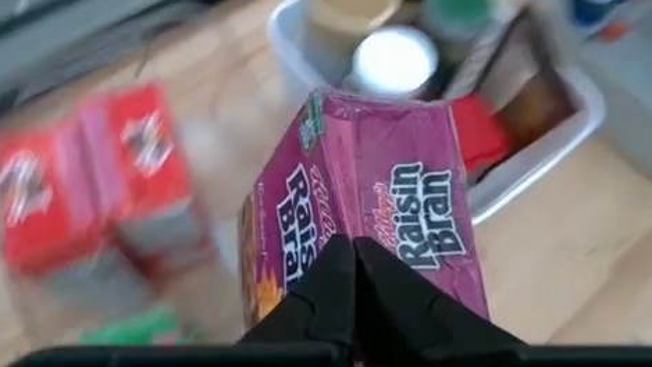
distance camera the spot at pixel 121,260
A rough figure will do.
Maybe 22 cm.
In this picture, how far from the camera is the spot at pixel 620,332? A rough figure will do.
33 cm from the camera.
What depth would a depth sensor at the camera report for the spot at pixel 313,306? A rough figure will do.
It's 7 cm away.
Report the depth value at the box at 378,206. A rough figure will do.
Roughly 13 cm from the viewpoint.
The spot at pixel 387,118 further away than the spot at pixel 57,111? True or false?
false
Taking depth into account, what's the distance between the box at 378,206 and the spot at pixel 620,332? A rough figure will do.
I'd say 30 cm.
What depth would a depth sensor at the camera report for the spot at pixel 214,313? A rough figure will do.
The camera is 30 cm from the spot at pixel 214,313.
